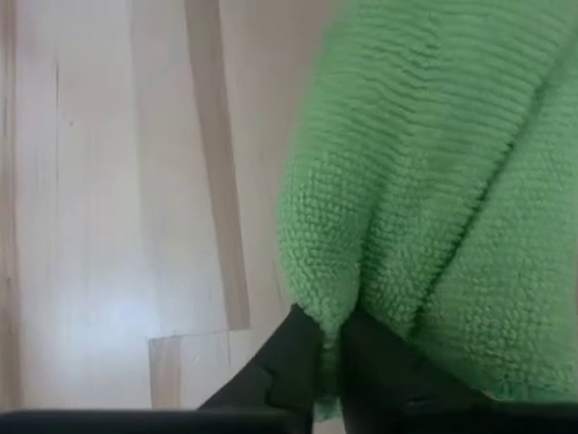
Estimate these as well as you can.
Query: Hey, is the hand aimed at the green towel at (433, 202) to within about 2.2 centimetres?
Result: No.
